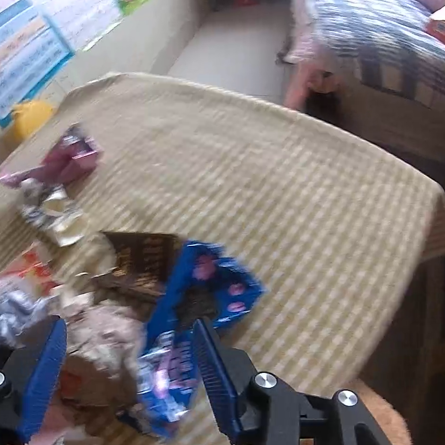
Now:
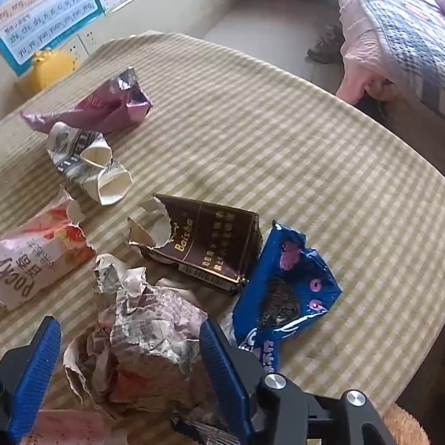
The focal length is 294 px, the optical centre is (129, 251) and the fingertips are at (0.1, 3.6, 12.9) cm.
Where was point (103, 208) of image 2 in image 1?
[66, 248]
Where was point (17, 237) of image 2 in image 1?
[1, 279]
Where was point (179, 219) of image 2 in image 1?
[121, 249]
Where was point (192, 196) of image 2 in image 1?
[135, 227]
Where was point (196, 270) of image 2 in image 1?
[133, 289]
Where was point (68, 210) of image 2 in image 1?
[38, 253]
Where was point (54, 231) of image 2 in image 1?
[26, 271]
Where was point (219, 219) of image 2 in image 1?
[148, 245]
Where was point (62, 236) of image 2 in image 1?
[31, 274]
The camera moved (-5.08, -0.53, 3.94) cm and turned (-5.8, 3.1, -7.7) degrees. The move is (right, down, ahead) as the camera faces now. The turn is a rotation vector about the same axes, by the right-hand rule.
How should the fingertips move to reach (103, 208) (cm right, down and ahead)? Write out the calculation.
In image 1: (66, 248)
Lens distortion: small
Without the rotation = (66, 248) rotated by (5.8, -3.1, 7.7) degrees = (52, 208)
Shift in x = 52 − 103 = -51 px
Pixels from centre = 52 − 129 = -77 px
Depth = (focal length × move right − pixels from centre × move ahead) ÷ shift = (294 × (-5.08) − (-77) × 3.94) ÷ (-51) = (-1493.52 − (-303.38)) ÷ (-51) = -1190.14 ÷ (-51) = 23.3 cm
Right of the camera = (x − centre x) × depth ÷ focal length = (103 − 129) × 23.3 ÷ 294 = -2.1 cm
Down from the camera = (y − centre y) × depth ÷ focal length = (208 − 251) × 23.3 ÷ 294 = -3.4 cm
Offset = (right, down, depth) − fingertips = (-2.1, -3.4, 23.3) − (0.1, 3.6, 12.9) = (-2.2, -7.0, 10.4) cm
Between the fingers? no
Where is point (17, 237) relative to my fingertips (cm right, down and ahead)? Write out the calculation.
In image 1: (1, 279)
Lens distortion: too large to triangulate
Estimated depth ≈ 21.1 cm
Right of the camera ≈ -8.5 cm
Down from the camera ≈ -1.0 cm
Offset = (right, down, depth) − fingertips = (-8.5, -1.0, 21.1) − (0.1, 3.6, 12.9) = (-8.6, -4.6, 8.2) cm
Between the fingers? no
